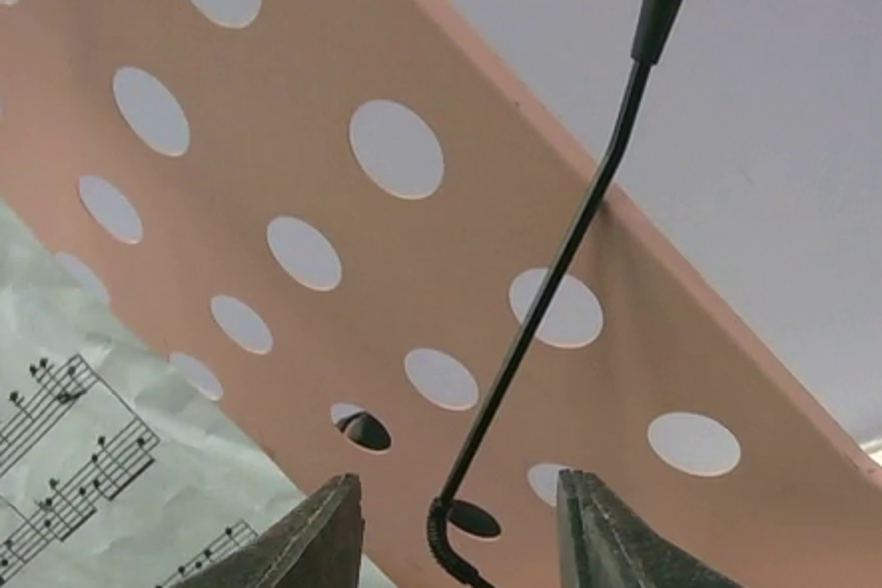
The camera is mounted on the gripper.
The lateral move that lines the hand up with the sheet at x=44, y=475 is 10.8 centimetres left.
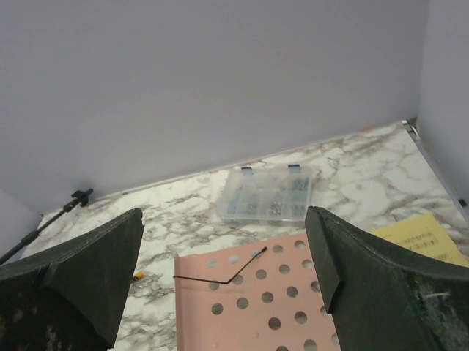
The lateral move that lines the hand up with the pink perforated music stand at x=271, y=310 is 6.3 centimetres right.
